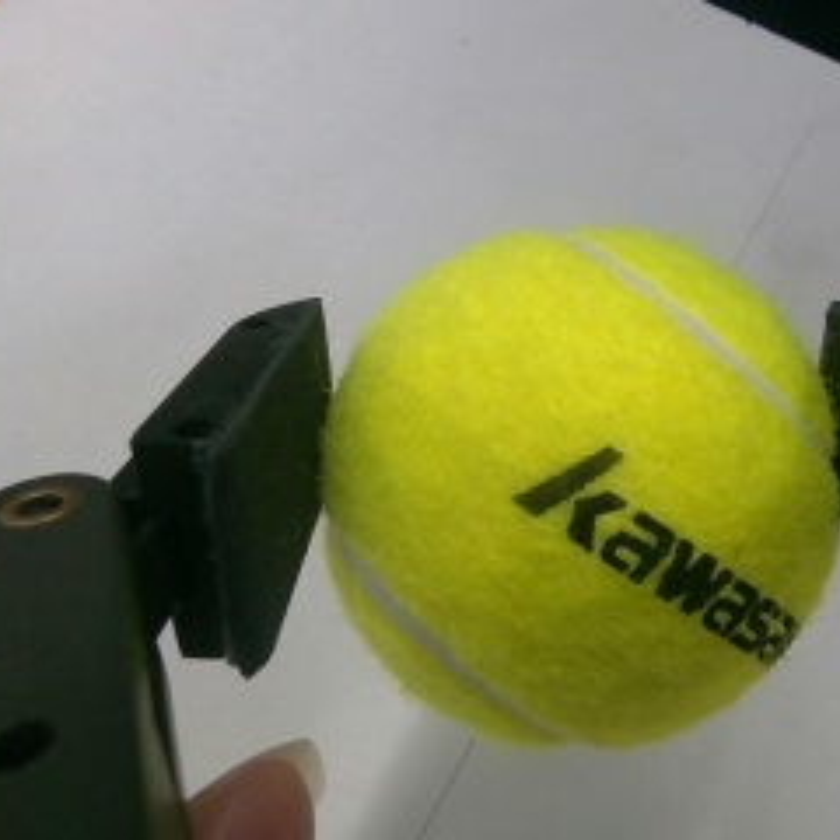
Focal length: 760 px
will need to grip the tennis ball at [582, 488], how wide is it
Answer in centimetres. 6.1 centimetres
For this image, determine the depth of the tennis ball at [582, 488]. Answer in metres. 0.076 metres
